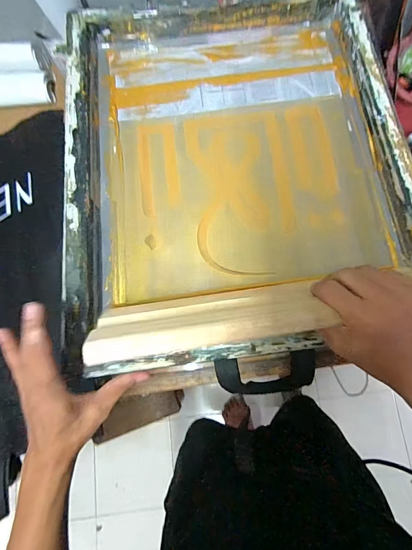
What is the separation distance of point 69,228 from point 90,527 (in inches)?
53.15

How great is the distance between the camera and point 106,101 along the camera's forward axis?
513 millimetres

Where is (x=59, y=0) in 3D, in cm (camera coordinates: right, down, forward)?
(-25.0, -47.1, 57.3)

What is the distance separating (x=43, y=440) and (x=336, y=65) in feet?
2.131

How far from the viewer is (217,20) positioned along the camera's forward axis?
52.7 cm

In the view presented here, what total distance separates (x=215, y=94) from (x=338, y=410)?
1.215 meters

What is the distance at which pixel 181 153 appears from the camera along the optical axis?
1.585 ft

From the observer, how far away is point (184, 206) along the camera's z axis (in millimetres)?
461

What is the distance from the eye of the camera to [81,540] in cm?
123.8

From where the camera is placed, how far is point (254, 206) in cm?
44.9

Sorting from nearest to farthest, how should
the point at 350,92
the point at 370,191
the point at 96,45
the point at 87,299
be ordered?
the point at 87,299
the point at 370,191
the point at 350,92
the point at 96,45

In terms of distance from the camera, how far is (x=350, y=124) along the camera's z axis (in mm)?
475

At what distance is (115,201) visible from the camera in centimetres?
46.7

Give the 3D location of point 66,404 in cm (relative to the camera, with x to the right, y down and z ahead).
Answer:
(-13.8, 12.8, 33.2)

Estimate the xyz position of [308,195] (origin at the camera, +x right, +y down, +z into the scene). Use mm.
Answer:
(145, -112, 446)

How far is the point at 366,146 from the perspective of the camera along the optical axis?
45.9cm

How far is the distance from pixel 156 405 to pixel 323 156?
1126mm

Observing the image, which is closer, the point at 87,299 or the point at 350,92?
the point at 87,299

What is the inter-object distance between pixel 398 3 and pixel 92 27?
54.5cm

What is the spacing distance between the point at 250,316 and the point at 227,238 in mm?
175

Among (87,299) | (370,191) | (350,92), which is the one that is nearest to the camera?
(87,299)

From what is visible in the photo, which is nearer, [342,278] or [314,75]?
[342,278]
